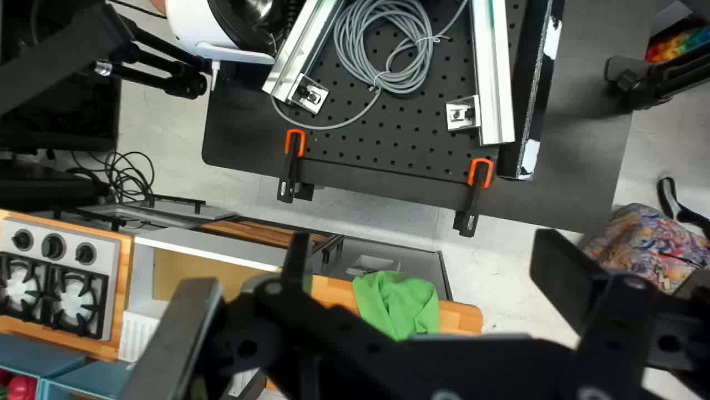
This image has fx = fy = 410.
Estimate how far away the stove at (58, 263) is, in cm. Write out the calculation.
True size ≈ 21.5 cm
Opposite edges: (47, 325), (65, 230)
Apparent size = √((65 - 47)² + (325 - 230)²) = 97 px
Distance = focal length × true size / apparent size = 410 × 21.5 / 97 = 90.9 cm
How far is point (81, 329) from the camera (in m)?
0.86
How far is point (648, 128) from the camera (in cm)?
116.1
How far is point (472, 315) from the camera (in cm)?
72.4
